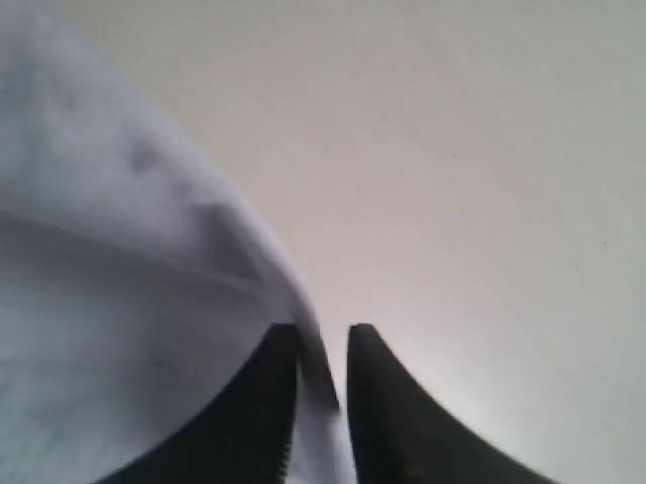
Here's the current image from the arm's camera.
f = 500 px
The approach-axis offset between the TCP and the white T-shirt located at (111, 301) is 1.7 in.
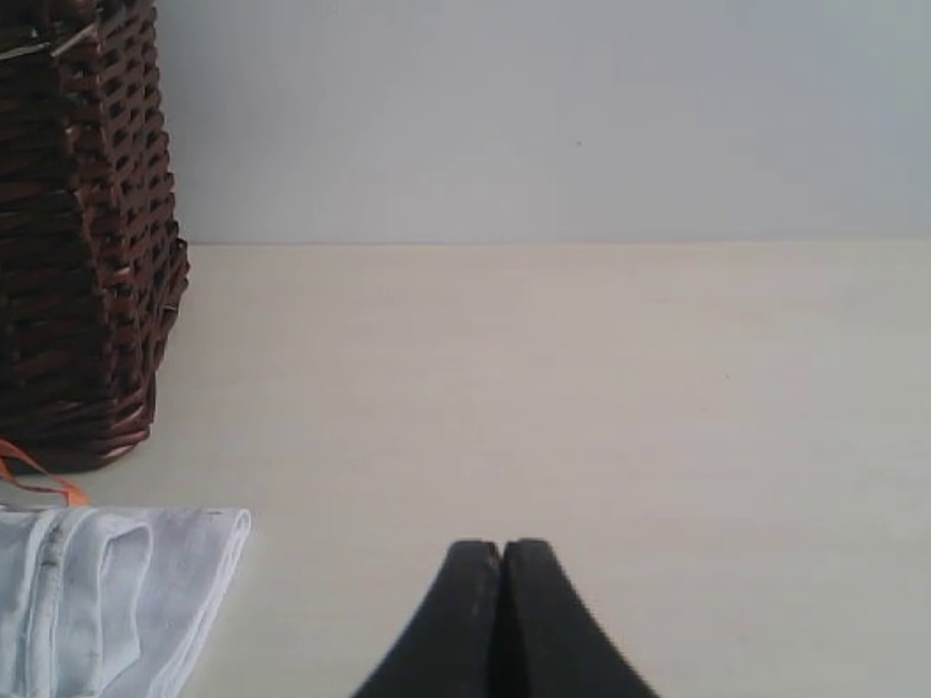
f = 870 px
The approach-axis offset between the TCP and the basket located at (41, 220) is 10.6 in.
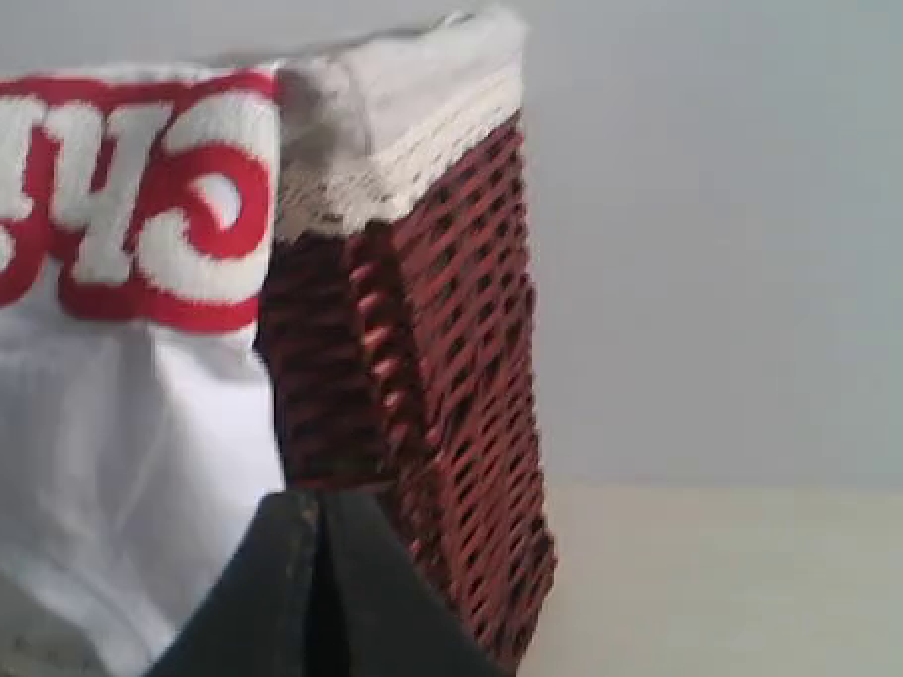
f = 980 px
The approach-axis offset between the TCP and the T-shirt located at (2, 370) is 7.8 in.
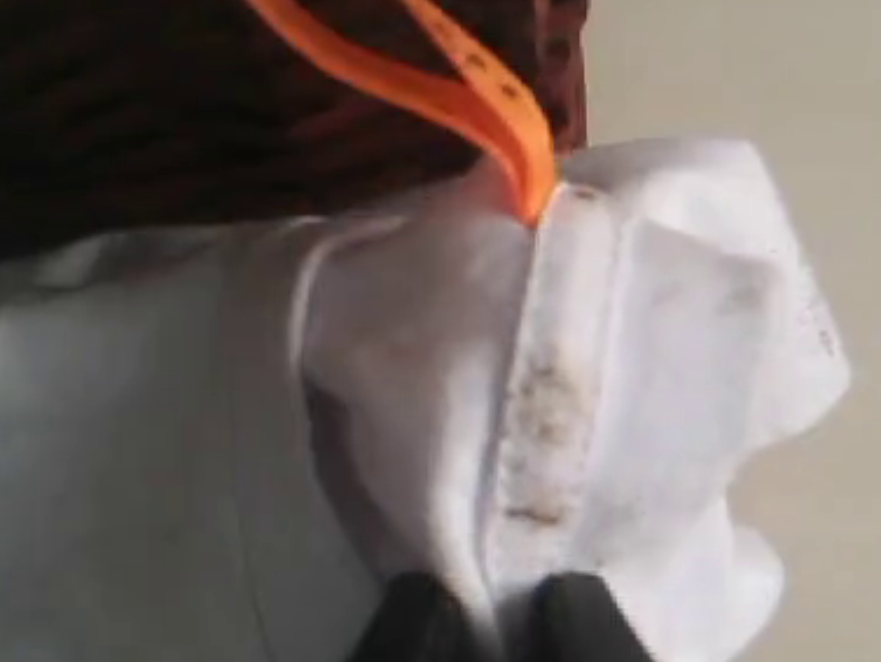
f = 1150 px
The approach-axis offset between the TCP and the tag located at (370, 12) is 3.2 in.
